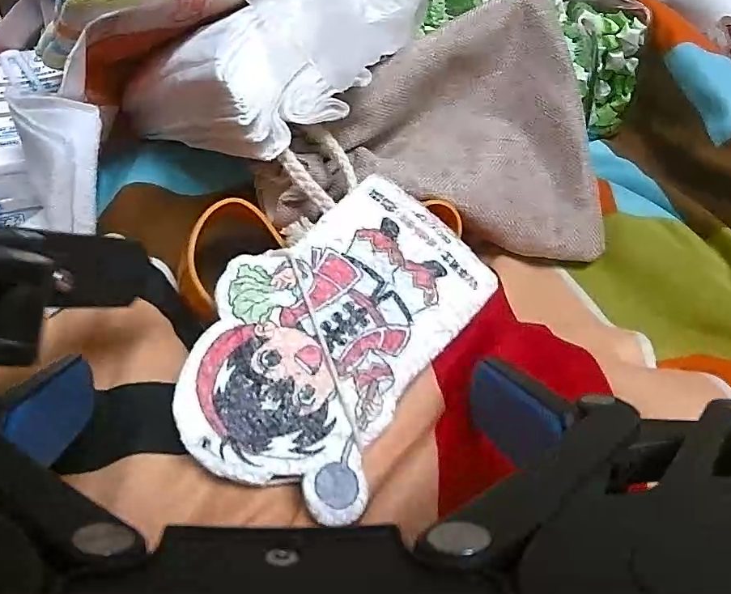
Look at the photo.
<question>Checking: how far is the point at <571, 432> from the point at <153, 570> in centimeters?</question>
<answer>6.4 centimetres</answer>
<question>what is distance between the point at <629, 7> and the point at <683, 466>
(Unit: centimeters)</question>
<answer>35.6 centimetres</answer>
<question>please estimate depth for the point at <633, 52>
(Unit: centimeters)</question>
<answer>33.9 centimetres</answer>
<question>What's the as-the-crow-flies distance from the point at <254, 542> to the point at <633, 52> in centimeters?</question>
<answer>38.0 centimetres</answer>
